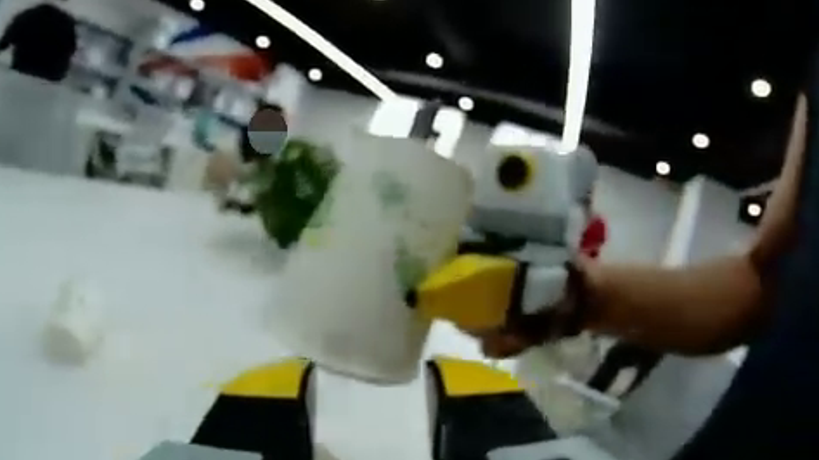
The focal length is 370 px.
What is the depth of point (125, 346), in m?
0.35
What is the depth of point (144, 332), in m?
0.40
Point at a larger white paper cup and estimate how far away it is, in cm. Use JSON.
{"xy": [386, 223], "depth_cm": 12.3}
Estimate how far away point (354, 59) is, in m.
5.45
